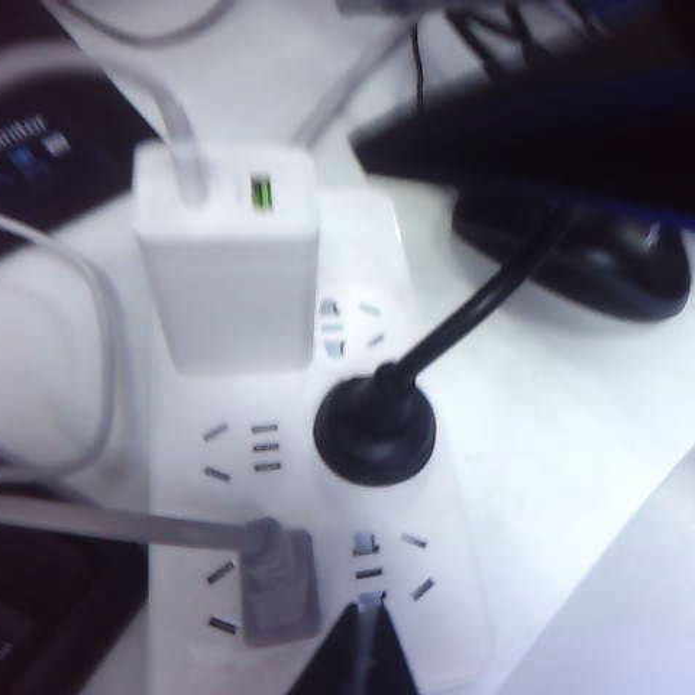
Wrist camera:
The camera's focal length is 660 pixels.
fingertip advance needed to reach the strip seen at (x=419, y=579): 7.2 cm.
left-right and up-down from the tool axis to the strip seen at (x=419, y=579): Right: 0.5 cm, then down: 7.4 cm.
